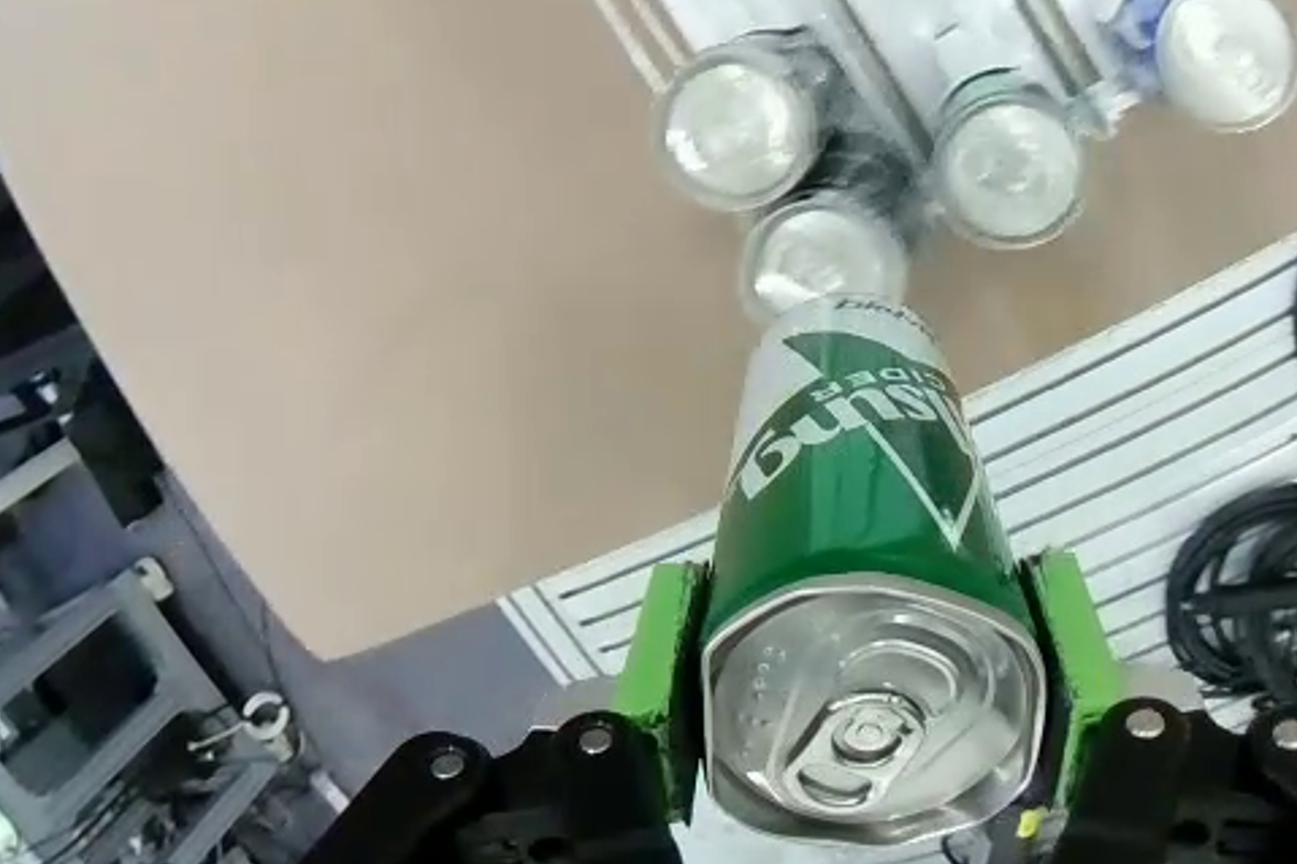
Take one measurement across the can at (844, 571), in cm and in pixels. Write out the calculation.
True span ≈ 4.0 cm
Opposite edges: (713, 571), (1011, 571)
Span in the image = 1011 − 713 = 298 px
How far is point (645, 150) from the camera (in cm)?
48.5
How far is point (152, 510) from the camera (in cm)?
196.2
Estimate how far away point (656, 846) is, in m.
0.085
